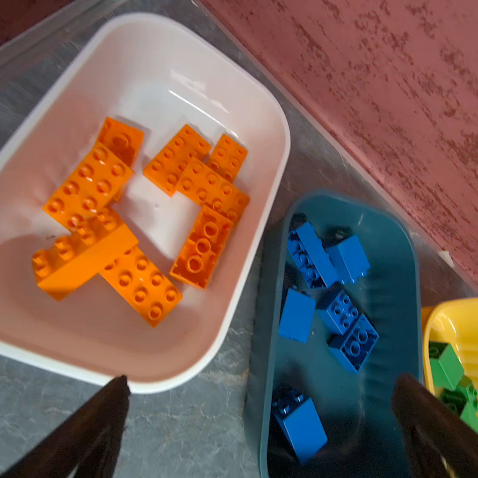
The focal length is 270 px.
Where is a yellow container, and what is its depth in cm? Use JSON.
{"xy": [467, 322], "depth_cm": 36.1}
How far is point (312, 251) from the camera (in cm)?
26.9
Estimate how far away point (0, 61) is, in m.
0.260
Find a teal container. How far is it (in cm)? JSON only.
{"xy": [363, 450], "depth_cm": 27.3}
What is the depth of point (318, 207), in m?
0.272
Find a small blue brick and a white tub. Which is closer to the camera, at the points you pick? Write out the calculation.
Small blue brick: pixel (349, 261), depth ≈ 28.8 cm
White tub: pixel (148, 75), depth ≈ 25.1 cm
Comparison: 25.1 < 28.8
Closer: white tub
